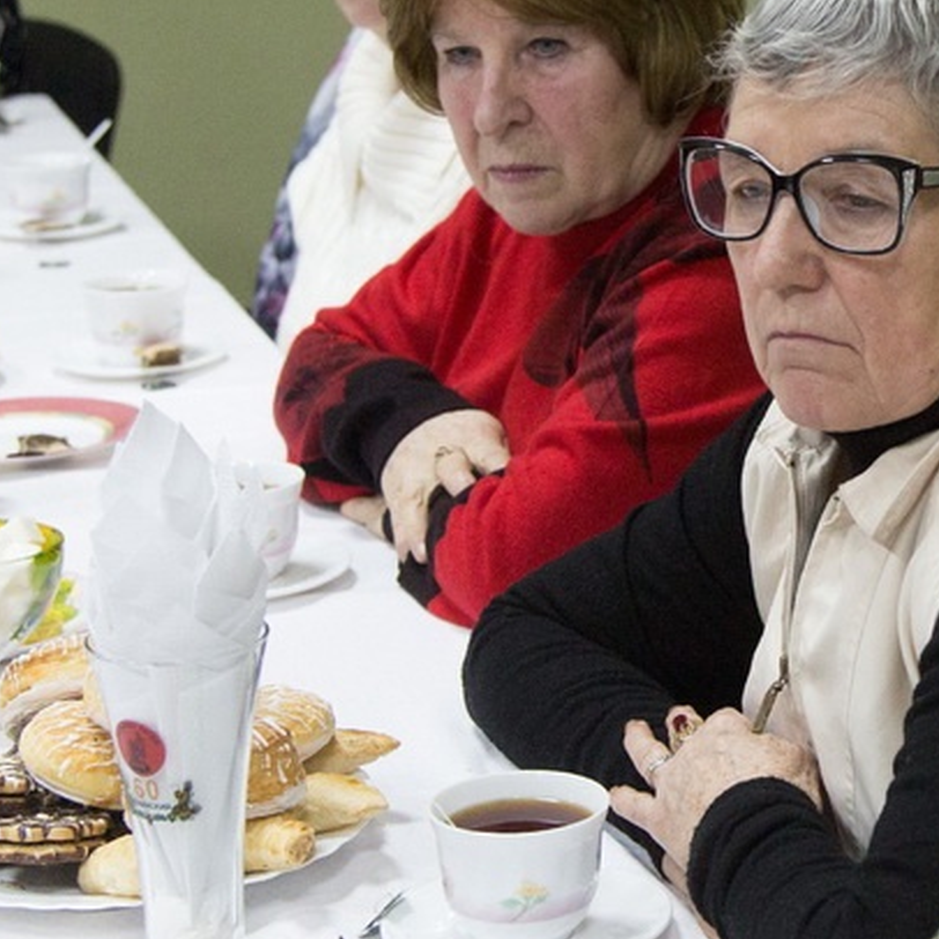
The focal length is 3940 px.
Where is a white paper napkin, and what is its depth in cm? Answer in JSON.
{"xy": [172, 556], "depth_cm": 175.8}
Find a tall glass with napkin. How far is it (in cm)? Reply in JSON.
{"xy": [179, 699], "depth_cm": 176.9}
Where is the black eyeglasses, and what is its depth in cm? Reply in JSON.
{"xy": [817, 193], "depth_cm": 205.5}
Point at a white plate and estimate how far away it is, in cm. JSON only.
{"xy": [42, 891], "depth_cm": 195.6}
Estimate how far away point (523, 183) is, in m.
2.623
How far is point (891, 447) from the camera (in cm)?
209.2
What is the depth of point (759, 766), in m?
1.998
